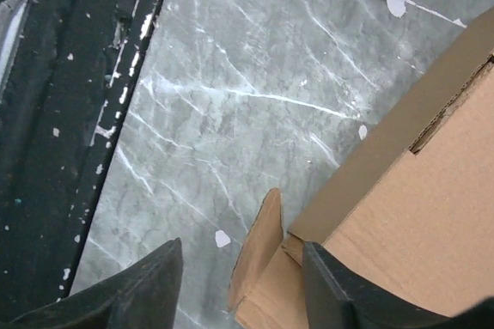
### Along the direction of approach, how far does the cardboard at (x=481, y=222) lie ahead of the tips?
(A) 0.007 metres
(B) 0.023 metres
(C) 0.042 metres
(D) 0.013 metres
B

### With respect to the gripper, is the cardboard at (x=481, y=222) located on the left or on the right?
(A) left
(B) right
B

